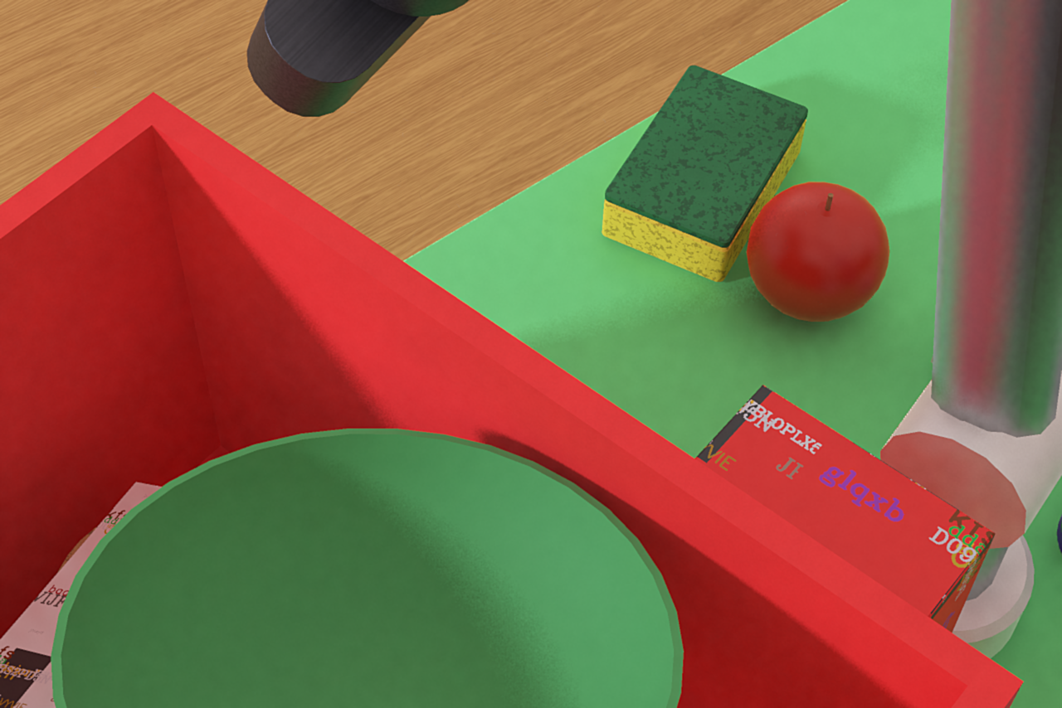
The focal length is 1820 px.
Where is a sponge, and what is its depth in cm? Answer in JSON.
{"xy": [703, 172], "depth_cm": 92.0}
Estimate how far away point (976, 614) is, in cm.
77.2
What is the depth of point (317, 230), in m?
0.650
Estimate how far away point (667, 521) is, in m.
0.609
